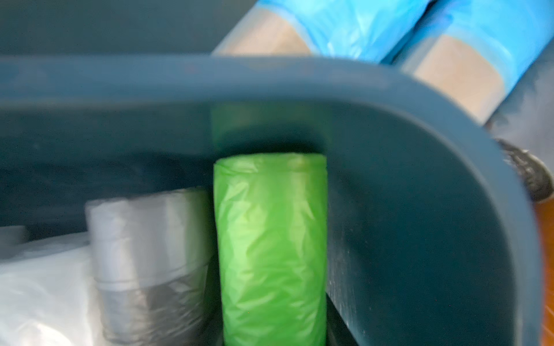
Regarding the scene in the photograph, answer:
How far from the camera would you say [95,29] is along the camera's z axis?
0.098 metres

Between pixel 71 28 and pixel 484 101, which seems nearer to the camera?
pixel 484 101

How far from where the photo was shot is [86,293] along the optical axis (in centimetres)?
6.9

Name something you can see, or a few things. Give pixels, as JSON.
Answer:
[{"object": "grey roll", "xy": [149, 254]}]

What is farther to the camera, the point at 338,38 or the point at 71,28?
the point at 71,28

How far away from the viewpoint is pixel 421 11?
0.239ft

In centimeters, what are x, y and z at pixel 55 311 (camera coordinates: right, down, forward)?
(-7.6, 4.2, 6.7)

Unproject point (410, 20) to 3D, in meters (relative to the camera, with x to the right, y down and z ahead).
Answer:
(0.050, -0.056, 0.071)

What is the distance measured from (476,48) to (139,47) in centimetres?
14.6

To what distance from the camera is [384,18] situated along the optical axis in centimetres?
6.6

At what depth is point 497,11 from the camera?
0.070m

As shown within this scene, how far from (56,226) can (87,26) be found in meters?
0.095

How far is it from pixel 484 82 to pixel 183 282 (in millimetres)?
127

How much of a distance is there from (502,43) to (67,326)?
0.180 meters

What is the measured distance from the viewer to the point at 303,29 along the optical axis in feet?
0.202

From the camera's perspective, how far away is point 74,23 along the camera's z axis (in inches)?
3.81

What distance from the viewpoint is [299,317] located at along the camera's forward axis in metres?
0.059
